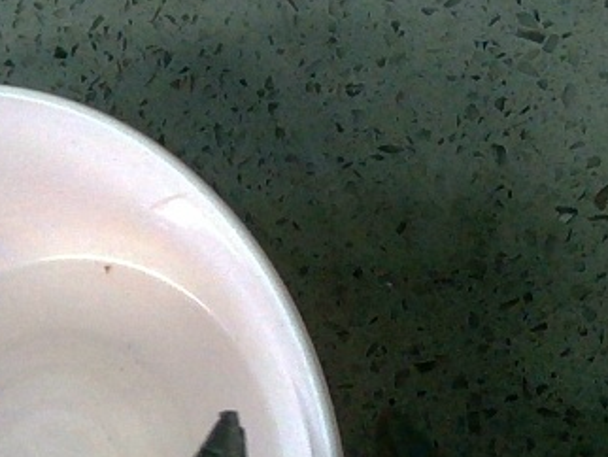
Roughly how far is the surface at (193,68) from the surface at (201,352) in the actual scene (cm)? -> Roughly 5.5 centimetres.
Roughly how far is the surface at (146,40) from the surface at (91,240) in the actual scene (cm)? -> Roughly 4.4 centimetres.
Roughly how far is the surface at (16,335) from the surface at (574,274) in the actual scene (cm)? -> Roughly 9.8 centimetres.
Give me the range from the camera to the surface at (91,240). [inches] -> Roughly 5.2 inches.
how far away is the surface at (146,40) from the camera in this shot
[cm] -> Roughly 14.9 centimetres.
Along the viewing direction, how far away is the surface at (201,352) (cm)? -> Roughly 12.6 centimetres.
